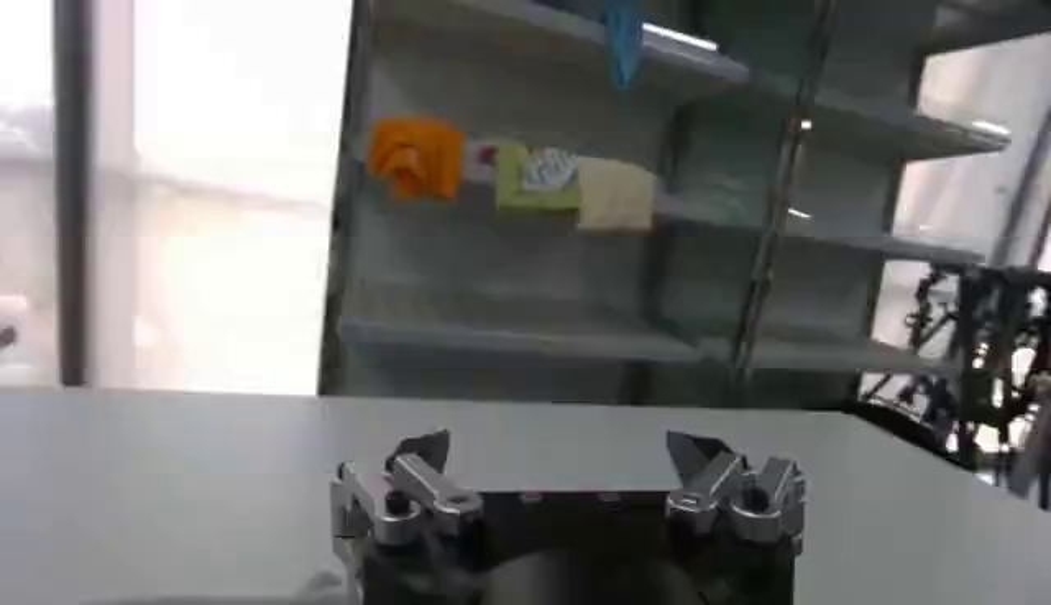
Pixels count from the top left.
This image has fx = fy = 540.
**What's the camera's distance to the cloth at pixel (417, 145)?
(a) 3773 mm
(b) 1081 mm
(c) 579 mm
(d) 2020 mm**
(b) 1081 mm

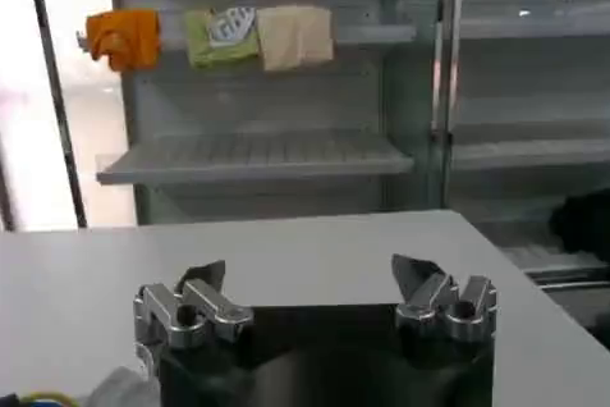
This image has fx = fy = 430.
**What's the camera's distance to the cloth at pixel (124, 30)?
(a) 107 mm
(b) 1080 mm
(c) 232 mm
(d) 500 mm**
(b) 1080 mm

